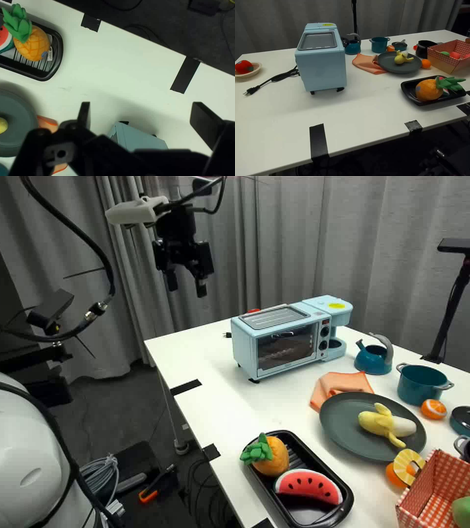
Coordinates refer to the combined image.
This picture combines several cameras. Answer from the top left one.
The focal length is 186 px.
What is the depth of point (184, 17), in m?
1.257
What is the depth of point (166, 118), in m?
0.624
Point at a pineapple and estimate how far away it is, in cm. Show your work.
Location: (33, 44)
Edges: (2, 7), (43, 55)
Apparent size = √((43 − 2)² + (55 − 7)²) = 63 px
True size ≈ 14.0 cm
Distance from the camera = focal length × true size / apparent size = 186 × 14.0 / 63 = 41.3 cm
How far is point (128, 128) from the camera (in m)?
0.583
